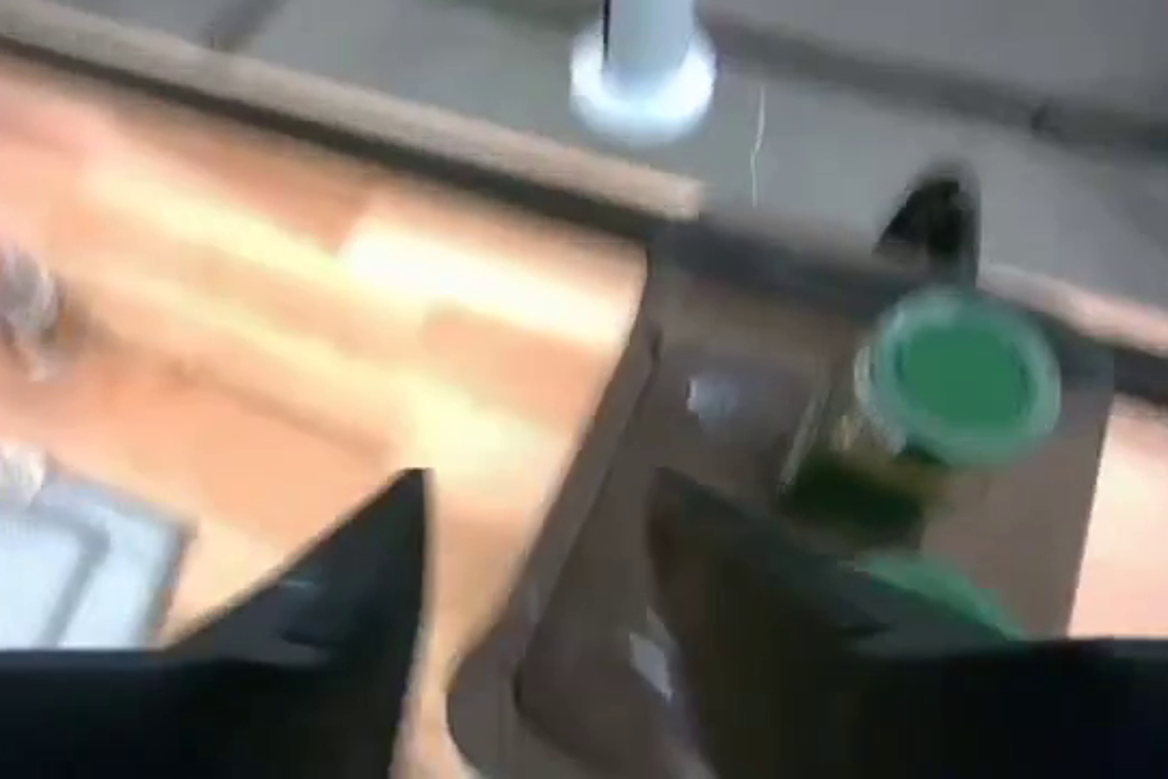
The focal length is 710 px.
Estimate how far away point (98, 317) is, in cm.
34.9
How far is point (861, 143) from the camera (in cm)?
129.8
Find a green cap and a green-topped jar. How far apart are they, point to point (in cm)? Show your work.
Green cap: at (963, 366), depth ~ 17.8 cm
Green-topped jar: at (935, 407), depth ~ 17.6 cm
Offset in the image plane ~ 1.3 cm
Depth offset = 17.8 - 17.6 = 0.2 cm
Straight-line distance = sqrt(offset in the image plane**2 + depth offset**2) = sqrt(1.3**2 + 0.2**2) = 1.3 cm
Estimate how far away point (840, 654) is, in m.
0.062
